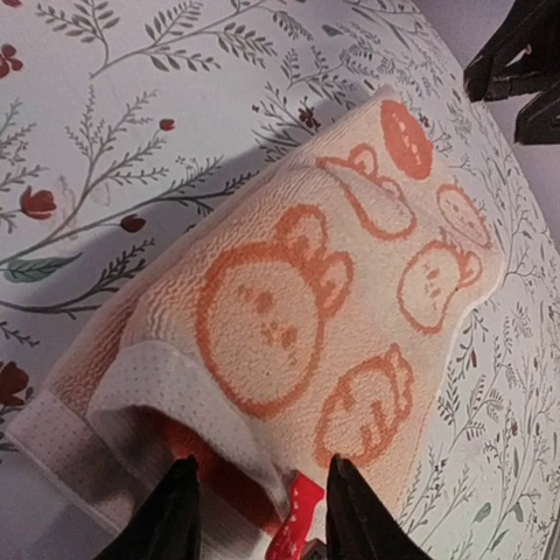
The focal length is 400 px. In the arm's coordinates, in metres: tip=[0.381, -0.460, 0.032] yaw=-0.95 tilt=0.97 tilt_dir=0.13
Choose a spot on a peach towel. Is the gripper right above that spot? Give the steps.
Peach towel: at (282, 341)
Spot straight below the gripper: (261, 475)
Error right in the picture ≈ 0.008 m
Error up in the picture ≈ 0.037 m
Picture right, in the arm's axes = (cos(yaw), sin(yaw)) = (cos(-0.95), sin(-0.95)) = (0.582, -0.813)
Picture up, in the arm's axes = (-sin(yaw), cos(yaw)) = (0.813, 0.582)
Move = error right × picture right + error up × picture up = 0.008 × (0.582, -0.813) + 0.037 × (0.813, 0.582) = (0.035, 0.015) m
Goal = tip + move = (0.381, -0.460) + (0.035, 0.015) = (0.416, -0.445) m
Distance to move = √(0.035² + 0.015²) = 0.038 m
Lined up (within 0.02 m)? 0.038 ≥ 0.02, so no
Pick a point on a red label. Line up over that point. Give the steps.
Red label: at (306, 495)
Spot straight below the gripper: (261, 475)
Error right in the picture ≈ 0.019 m
Error up in the picture ≈ -0.008 m
Picture right, in the arm's axes = (cos(yaw), sin(yaw)) = (cos(-0.95), sin(-0.95)) = (0.582, -0.813)
Picture up, in the arm's axes = (-sin(yaw), cos(yaw)) = (0.813, 0.582)
Move = error right × picture right + error up × picture up = 0.019 × (0.582, -0.813) + (-0.008) × (0.813, 0.582) = (0.005, -0.020) m
Goal = tip + move = (0.381, -0.460) + (0.005, -0.020) = (0.386, -0.480) m
Distance to move = √(0.005² + (-0.020)²) = 0.021 m
Lined up before moving (within 0.02 m)? 0.021 ≥ 0.02, so no
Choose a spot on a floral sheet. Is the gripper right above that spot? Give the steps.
Floral sheet: at (70, 133)
Spot straight below the gripper: (261, 475)
Error right in the picture ≈ -0.061 m
Error up in the picture ≈ 0.102 m
Picture right, in the arm's axes = (cos(yaw), sin(yaw)) = (cos(-0.95), sin(-0.95)) = (0.582, -0.813)
Picture up, in the arm's axes = (-sin(yaw), cos(yaw)) = (0.813, 0.582)
Move = error right × picture right + error up × picture up = -0.061 × (0.582, -0.813) + 0.102 × (0.813, 0.582) = (0.047, 0.109) m
Goal = tip + move = (0.381, -0.460) + (0.047, 0.109) = (0.428, -0.351) m
Distance to move = √(0.047² + 0.109²) = 0.119 m
Lined up (within 0.02 m)? 0.119 ≥ 0.02, so no
